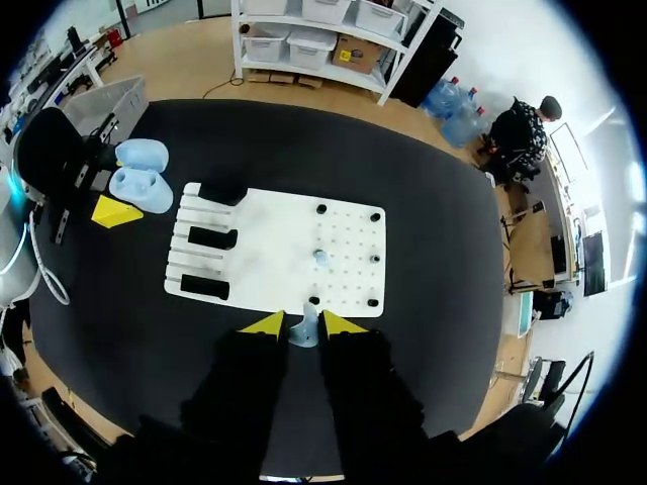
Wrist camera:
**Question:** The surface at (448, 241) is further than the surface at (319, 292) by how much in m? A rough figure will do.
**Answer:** 0.06

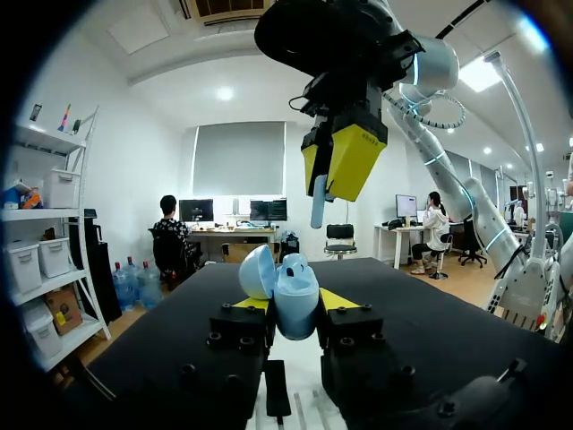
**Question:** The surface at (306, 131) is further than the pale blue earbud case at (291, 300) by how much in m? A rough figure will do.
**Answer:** 2.79

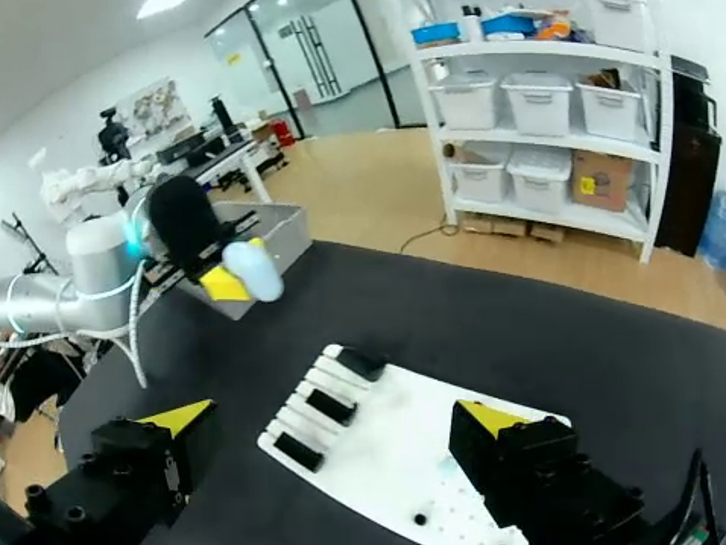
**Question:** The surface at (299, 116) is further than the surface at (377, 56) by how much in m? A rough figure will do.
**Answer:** 1.13

